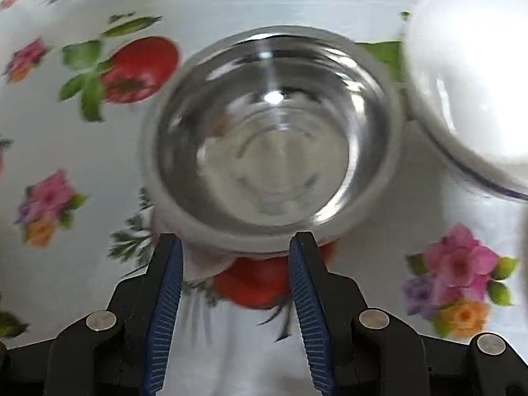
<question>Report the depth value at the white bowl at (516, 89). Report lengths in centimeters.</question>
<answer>15.7 centimeters</answer>
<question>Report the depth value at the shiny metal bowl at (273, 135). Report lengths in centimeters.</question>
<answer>22.6 centimeters</answer>
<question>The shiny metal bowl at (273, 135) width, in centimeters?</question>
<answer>12.5 centimeters</answer>
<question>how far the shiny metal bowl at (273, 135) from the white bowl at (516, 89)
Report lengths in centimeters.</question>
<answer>13.7 centimeters</answer>
